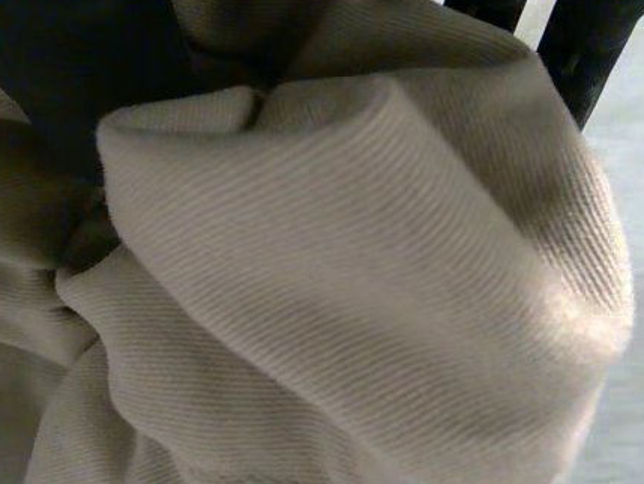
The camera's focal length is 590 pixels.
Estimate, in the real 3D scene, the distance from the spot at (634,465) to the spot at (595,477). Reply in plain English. In the real scene, the spot at (634,465) and the spot at (595,477) are separated by 0.035 m, point to point.
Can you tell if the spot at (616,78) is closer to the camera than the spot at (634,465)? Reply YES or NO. NO
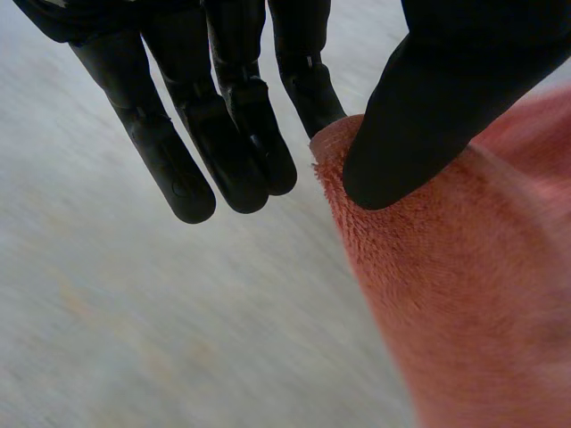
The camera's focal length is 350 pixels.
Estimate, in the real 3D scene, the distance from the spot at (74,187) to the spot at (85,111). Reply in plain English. In the real scene, the spot at (74,187) and the spot at (85,111) are separated by 0.160 m, point to point.
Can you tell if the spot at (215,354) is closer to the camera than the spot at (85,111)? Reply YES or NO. YES
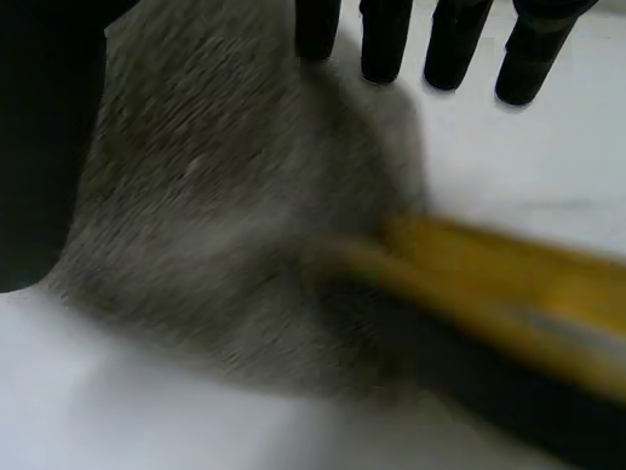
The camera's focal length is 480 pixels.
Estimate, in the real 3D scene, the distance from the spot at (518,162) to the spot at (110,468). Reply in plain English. In the real scene, the spot at (518,162) and the spot at (110,468) are separated by 0.235 m, point to point.
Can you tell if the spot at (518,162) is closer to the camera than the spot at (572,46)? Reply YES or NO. YES
